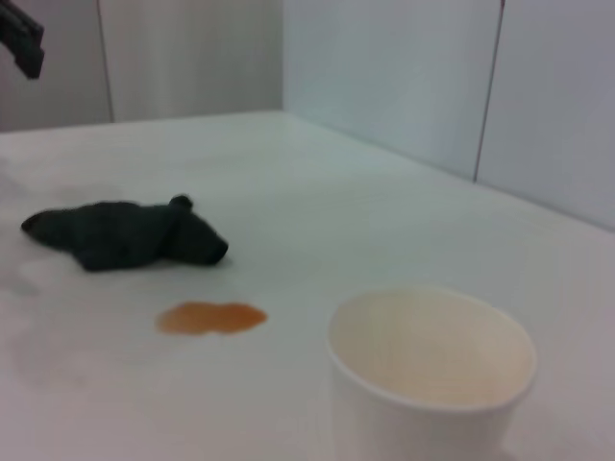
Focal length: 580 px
**What's the camera depth reading for the spot at <283, 423>?**
10.5in.

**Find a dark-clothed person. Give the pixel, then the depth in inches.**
Not visible.

**Is the spot at <542, 254> more than 8in from where the picture was taken?**
Yes.

**Give a pixel on a rag, and its distance along the optical axis in inches.**
<126, 233>, 15.3in

